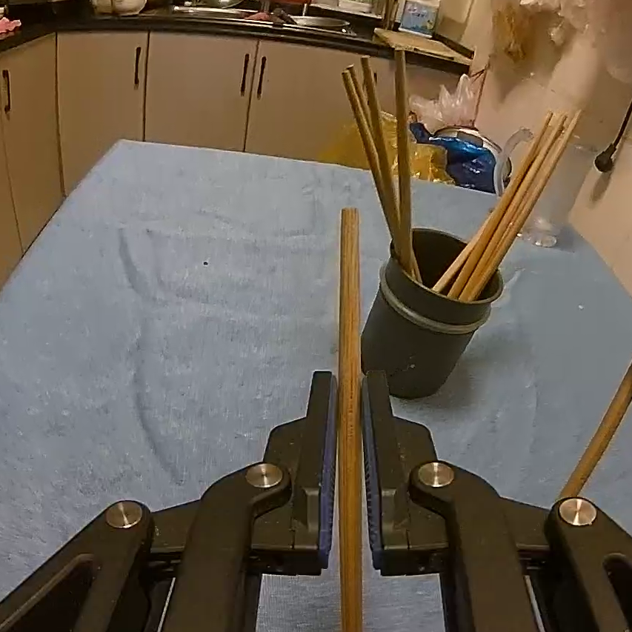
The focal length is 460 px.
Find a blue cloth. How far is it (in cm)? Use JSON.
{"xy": [166, 323], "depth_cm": 32.6}
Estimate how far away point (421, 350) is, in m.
0.294
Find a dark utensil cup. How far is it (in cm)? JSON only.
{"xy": [417, 333], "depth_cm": 28.7}
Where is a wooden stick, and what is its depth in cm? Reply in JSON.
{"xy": [614, 413], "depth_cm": 14.4}
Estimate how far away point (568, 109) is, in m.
0.877
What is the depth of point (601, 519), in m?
0.060
